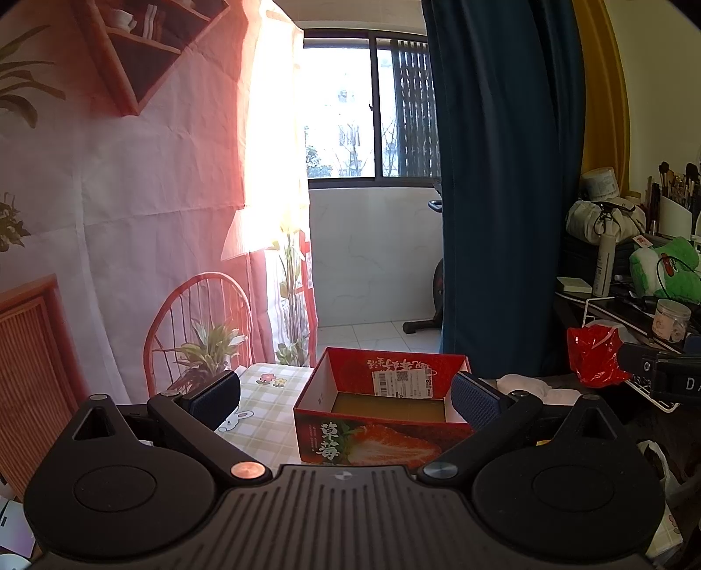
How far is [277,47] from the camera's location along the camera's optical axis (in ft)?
2.897

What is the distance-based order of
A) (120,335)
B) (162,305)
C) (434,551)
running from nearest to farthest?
(434,551) → (120,335) → (162,305)

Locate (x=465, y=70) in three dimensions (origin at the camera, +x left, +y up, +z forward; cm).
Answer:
(-27.8, 52.8, 59.1)

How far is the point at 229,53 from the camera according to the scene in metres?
0.636

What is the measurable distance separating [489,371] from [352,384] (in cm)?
38.6

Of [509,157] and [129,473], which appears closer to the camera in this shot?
[129,473]

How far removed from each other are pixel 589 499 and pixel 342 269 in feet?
7.823

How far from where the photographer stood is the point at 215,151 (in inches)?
26.77

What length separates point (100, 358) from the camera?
419mm

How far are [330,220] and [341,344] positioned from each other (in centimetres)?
88.2

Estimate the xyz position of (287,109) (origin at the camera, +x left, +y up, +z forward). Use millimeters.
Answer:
(213, 677, 1031)

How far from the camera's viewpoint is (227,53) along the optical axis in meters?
0.626

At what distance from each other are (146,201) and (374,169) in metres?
2.059

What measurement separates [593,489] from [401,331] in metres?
2.349

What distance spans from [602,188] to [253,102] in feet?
3.432

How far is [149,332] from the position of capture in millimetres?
535

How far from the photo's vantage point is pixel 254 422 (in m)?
0.665

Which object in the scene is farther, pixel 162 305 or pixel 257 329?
pixel 257 329

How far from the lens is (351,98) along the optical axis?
84.63 inches

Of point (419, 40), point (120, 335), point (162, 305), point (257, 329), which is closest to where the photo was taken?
point (120, 335)

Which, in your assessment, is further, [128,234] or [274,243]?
[274,243]

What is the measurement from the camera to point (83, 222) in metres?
0.372

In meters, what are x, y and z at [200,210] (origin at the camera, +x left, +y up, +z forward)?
(0.324, 0.193, 0.659)
